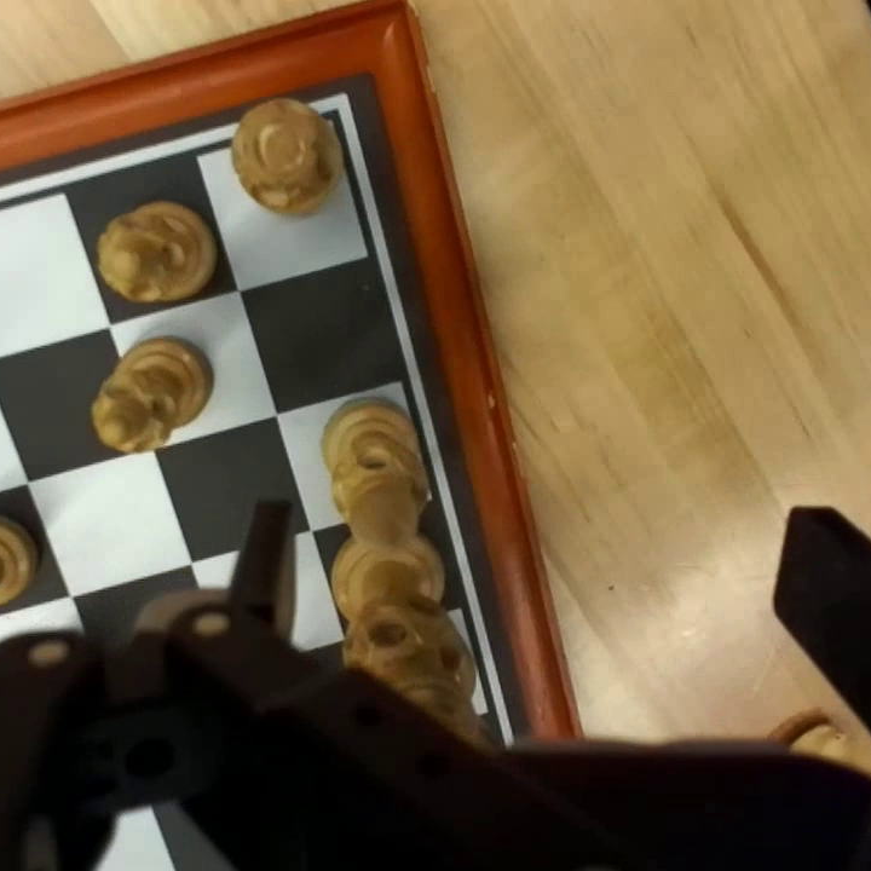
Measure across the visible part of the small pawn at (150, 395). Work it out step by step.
Actual size ≈ 2.2 cm
Opposite edges: (118, 363), (180, 425)
Apparent size = √((180 - 118)² + (425 - 363)²) = 88 px
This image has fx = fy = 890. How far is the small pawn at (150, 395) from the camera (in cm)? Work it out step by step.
Depth = focal length · actual size / apparent size = 890 · 2.2 / 88 = 22.3 cm
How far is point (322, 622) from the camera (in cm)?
28.8
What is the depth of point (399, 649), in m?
0.219
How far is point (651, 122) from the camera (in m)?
0.280
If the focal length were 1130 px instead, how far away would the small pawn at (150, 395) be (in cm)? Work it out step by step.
Depth = focal length · actual size / apparent size = 1130 · 2.2 / 88 = 28.2 cm
